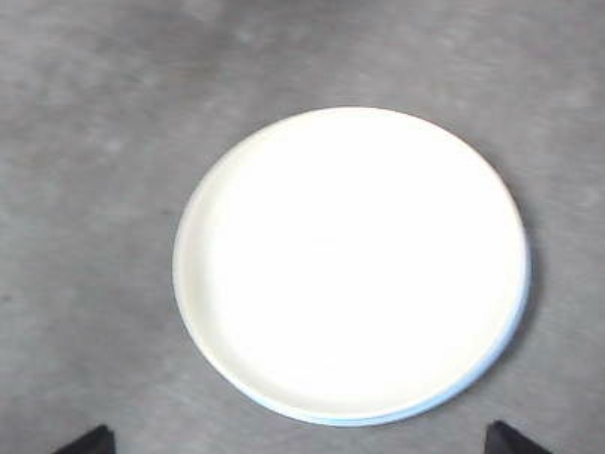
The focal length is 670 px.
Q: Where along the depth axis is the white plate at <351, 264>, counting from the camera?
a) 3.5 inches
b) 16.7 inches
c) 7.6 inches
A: b
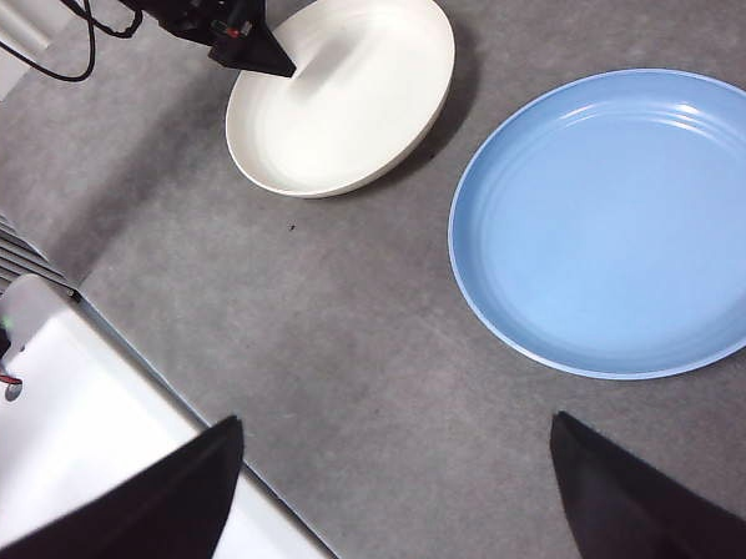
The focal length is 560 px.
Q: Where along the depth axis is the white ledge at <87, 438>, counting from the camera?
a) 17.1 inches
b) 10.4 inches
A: a
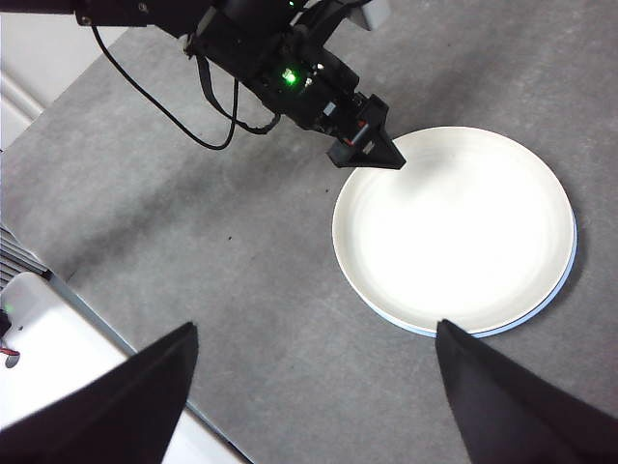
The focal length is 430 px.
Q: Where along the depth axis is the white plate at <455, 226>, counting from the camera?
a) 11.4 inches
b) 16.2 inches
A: b
